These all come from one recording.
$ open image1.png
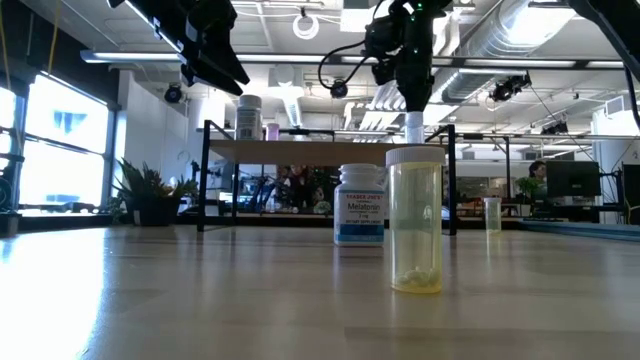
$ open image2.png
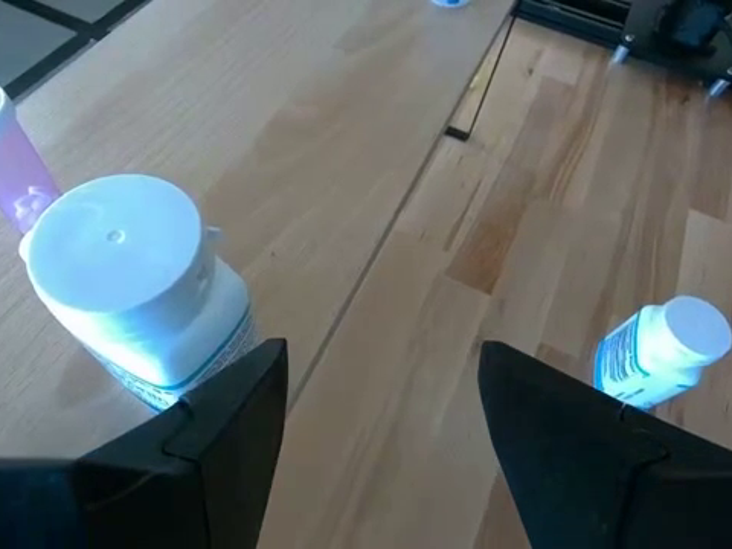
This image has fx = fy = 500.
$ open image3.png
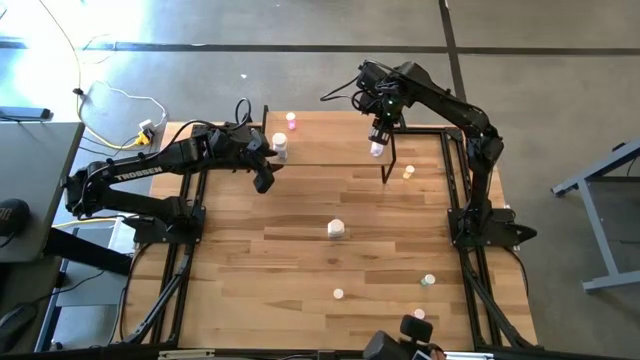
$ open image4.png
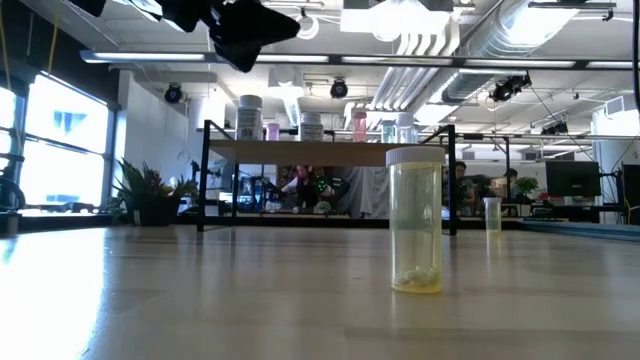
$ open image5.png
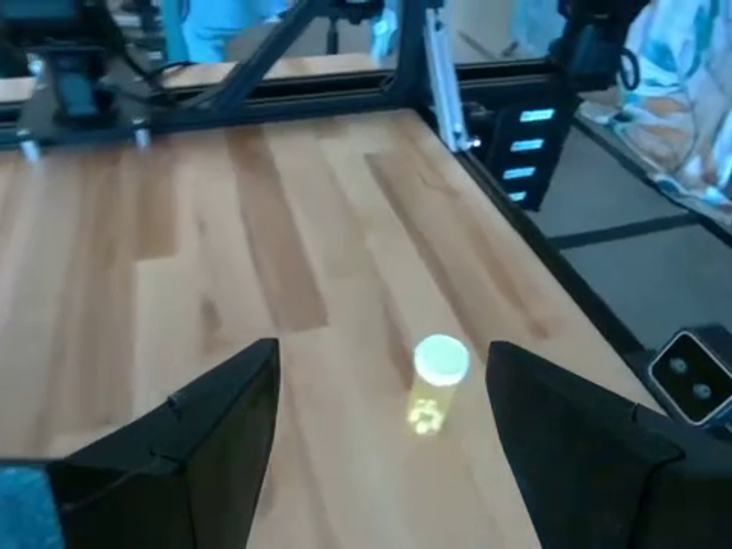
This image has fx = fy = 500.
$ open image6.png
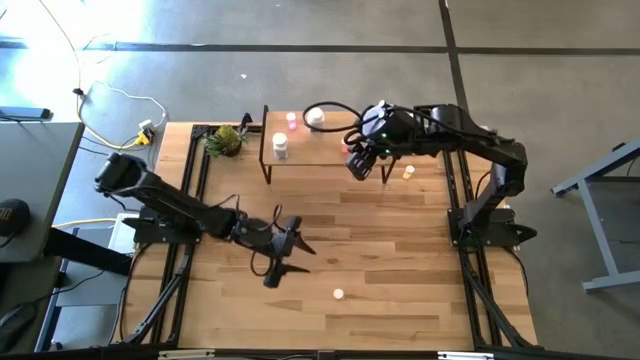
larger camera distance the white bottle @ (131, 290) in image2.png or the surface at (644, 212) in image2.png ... surface at (644, 212) in image2.png
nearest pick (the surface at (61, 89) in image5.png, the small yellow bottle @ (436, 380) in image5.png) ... small yellow bottle @ (436, 380) in image5.png
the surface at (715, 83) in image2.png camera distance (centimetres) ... 53.6
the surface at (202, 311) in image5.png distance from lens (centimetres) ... 34.9
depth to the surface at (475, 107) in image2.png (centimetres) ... 49.6
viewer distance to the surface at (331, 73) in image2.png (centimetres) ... 27.5
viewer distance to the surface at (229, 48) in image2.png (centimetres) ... 27.9
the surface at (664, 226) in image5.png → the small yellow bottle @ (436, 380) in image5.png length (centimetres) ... 206.5
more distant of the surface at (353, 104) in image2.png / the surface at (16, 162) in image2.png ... surface at (353, 104) in image2.png
